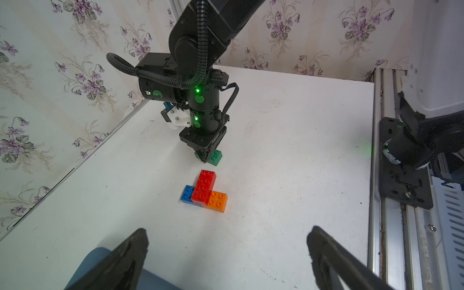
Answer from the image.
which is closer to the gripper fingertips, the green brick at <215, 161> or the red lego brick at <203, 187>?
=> red lego brick
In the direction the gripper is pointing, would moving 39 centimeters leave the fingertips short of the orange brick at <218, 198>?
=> Nope.
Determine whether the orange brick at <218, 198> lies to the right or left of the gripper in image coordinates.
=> left
